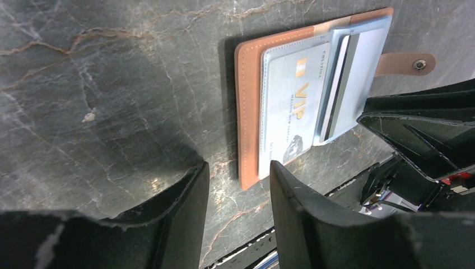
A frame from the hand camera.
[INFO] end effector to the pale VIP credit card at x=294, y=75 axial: 4.1 cm
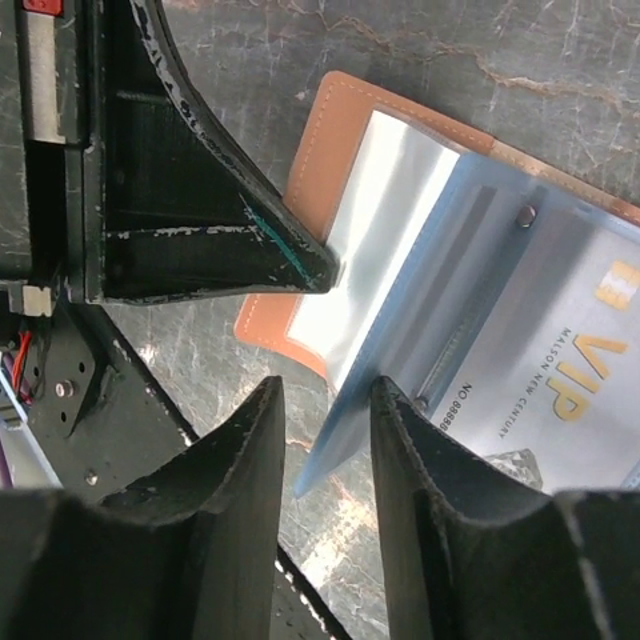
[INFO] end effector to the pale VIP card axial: 1.9 cm
